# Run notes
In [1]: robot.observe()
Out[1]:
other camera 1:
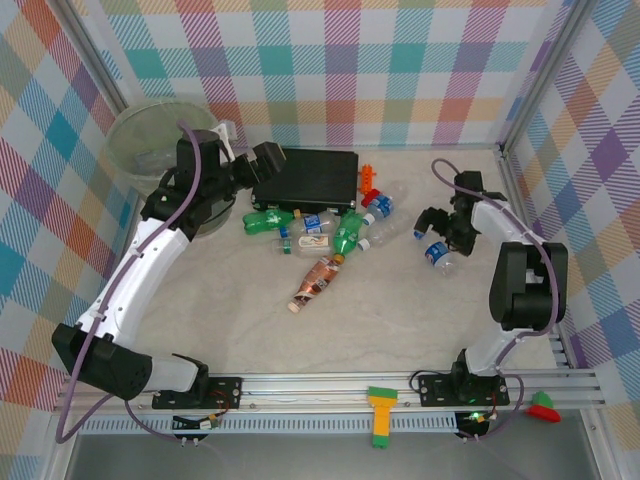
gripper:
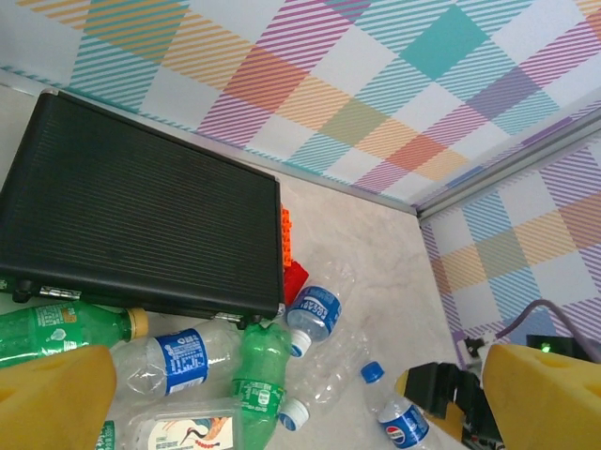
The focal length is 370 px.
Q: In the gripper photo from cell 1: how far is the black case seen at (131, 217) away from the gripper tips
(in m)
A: approx. 0.328 metres
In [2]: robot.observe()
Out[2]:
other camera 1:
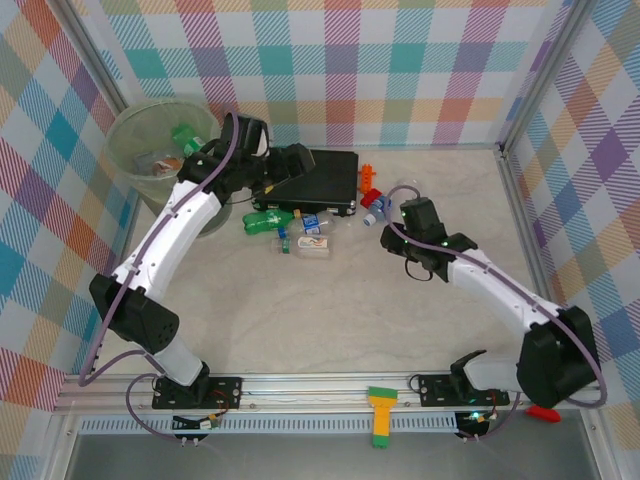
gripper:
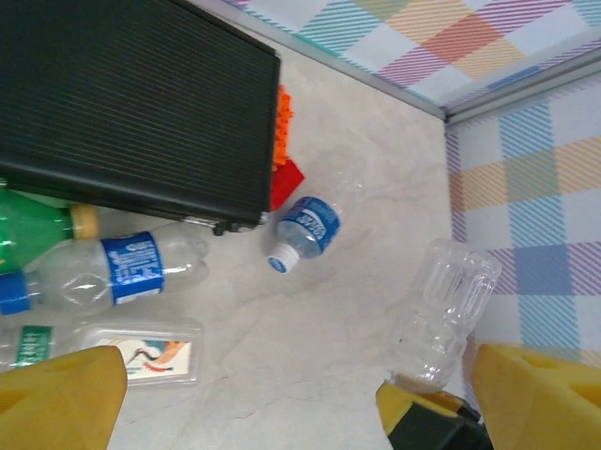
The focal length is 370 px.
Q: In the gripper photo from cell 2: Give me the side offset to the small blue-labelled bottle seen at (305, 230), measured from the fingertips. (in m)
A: right: 0.012 metres
